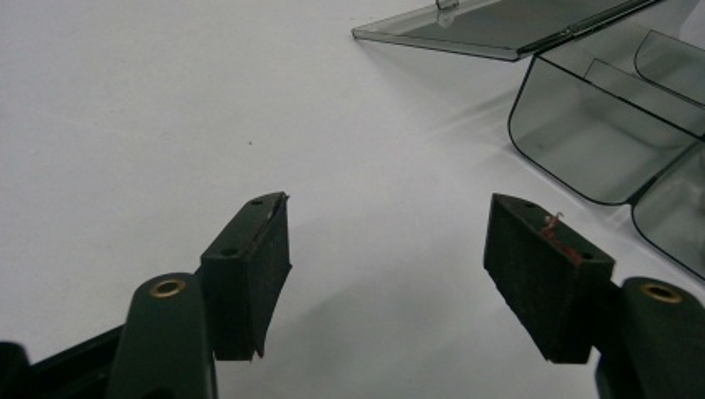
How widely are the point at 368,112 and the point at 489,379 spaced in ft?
0.43

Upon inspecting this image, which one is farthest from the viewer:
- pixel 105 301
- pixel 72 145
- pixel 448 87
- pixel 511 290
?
pixel 448 87

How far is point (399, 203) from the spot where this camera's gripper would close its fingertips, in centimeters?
3.6

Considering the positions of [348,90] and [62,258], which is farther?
[348,90]

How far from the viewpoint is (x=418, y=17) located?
0.835 ft

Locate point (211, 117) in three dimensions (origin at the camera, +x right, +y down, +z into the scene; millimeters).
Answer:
(-70, -41, 178)

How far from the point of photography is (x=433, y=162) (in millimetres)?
164

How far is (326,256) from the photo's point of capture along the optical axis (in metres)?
0.13

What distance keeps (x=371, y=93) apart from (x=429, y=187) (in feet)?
0.23

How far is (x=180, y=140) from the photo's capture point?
0.17 metres

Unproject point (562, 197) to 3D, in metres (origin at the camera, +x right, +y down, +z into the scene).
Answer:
(0.090, -0.001, 0.153)

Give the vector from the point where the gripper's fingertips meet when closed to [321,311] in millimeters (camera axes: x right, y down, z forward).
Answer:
(-20, 29, 3)

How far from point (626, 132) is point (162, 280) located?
0.702 feet

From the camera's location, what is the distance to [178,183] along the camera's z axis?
15.0cm

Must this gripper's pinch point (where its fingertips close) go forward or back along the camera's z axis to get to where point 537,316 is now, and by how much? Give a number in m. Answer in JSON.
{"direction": "back", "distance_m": 0.037}

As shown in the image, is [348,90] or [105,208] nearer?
[105,208]

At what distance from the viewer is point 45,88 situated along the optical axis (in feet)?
0.62

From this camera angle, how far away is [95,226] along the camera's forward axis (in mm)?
134

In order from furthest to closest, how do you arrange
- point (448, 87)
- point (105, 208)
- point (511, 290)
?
point (448, 87), point (105, 208), point (511, 290)

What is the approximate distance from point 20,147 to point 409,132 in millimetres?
177

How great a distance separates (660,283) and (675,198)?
122mm

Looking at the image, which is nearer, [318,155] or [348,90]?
[318,155]

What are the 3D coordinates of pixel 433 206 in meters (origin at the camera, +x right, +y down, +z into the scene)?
(0.033, 0.003, 0.147)

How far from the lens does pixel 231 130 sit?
17.2 cm

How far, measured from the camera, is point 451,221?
0.14 m

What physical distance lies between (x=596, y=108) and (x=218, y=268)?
21.0 centimetres

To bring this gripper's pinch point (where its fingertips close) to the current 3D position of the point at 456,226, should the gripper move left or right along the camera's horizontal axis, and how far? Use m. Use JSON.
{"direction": "right", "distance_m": 0.031}
